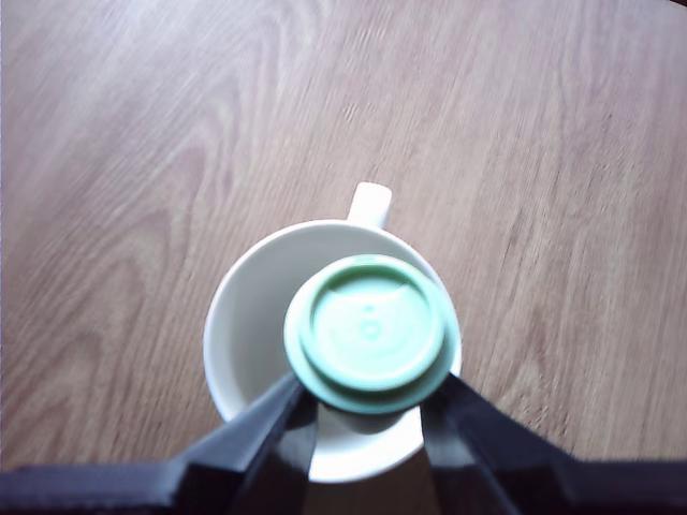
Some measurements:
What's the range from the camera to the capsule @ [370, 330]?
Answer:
~0.093 m
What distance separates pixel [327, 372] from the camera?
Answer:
~0.088 m
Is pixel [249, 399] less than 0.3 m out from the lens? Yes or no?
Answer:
yes
